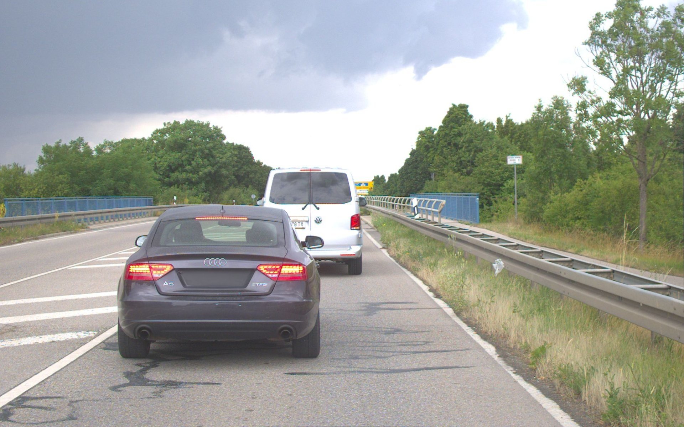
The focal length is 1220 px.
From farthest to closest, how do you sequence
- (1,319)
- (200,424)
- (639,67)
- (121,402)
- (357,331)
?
1. (639,67)
2. (1,319)
3. (357,331)
4. (121,402)
5. (200,424)

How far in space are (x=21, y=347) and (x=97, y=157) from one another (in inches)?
2571

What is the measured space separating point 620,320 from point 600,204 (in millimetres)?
24760

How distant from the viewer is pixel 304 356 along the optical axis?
11.0m

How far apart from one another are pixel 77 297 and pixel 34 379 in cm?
787

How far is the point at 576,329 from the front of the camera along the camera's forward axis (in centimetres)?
1141

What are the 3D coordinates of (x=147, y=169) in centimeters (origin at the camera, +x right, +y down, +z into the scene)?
(-1213, -252, 7713)

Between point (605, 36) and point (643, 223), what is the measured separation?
5.64 m

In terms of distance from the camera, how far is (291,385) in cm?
964

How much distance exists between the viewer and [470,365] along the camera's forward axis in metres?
10.9

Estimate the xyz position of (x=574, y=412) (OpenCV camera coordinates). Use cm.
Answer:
(165, 142, 858)

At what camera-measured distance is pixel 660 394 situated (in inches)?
303

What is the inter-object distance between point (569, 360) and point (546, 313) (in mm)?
3432

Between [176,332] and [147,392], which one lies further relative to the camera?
[176,332]

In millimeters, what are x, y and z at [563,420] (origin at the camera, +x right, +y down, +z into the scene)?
(1514, 1424, 8280)

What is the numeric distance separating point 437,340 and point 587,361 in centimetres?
334

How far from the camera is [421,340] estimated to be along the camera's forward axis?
499 inches

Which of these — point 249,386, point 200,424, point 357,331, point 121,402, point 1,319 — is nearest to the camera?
point 200,424

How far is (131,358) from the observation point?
10789mm

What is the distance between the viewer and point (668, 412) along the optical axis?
735 cm

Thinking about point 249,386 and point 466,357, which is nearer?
point 249,386

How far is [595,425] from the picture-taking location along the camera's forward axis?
8.00 m

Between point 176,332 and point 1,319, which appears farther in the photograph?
point 1,319
